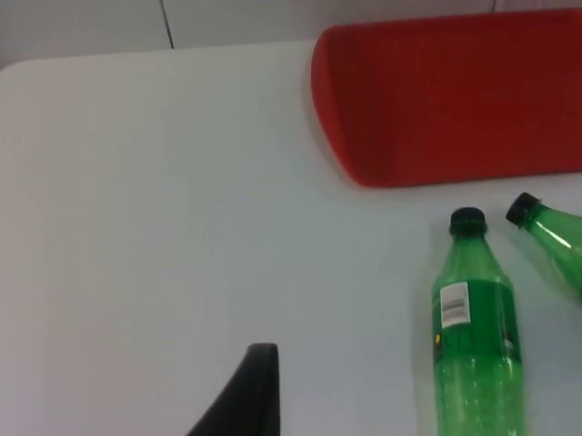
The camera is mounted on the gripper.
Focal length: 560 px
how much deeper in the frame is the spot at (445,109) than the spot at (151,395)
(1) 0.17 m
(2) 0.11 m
1
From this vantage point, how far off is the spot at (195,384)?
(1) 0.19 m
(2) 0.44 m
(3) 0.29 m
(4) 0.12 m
2
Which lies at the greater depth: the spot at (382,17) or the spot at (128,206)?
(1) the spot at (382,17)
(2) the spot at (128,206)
1
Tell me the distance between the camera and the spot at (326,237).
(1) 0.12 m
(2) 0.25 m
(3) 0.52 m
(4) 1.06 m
3
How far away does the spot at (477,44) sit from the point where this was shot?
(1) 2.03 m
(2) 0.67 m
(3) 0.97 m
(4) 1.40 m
2
